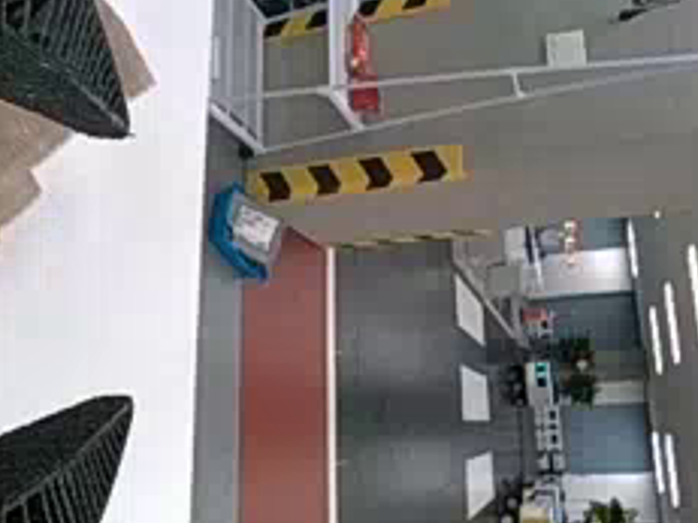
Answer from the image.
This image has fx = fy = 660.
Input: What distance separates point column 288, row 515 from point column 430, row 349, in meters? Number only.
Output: 3.0
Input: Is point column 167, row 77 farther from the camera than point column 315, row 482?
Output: Nope.
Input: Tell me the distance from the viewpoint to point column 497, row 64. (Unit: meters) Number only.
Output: 2.2
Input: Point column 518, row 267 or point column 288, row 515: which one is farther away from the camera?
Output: point column 518, row 267
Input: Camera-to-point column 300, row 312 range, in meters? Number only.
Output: 2.8
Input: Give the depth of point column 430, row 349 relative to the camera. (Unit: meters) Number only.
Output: 5.4
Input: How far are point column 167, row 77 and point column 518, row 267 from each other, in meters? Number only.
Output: 8.6
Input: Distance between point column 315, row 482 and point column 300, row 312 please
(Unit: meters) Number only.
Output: 0.7
